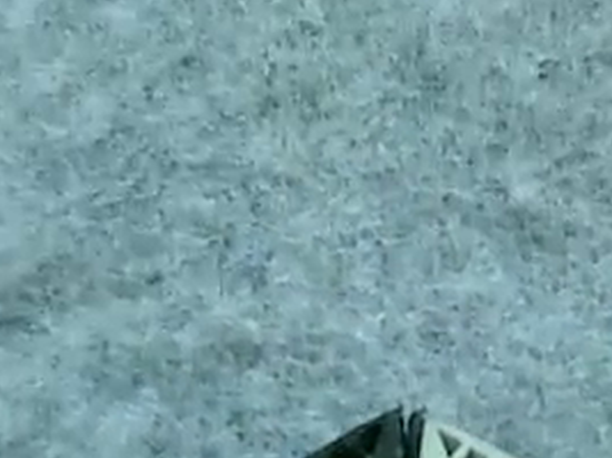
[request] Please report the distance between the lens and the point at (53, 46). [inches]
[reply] Around 5.7in.
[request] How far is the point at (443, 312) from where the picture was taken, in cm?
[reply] Around 13.3cm.
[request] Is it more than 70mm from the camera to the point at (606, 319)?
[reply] Yes.
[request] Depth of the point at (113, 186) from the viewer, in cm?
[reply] Around 14.2cm.
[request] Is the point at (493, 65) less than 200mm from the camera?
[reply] Yes.
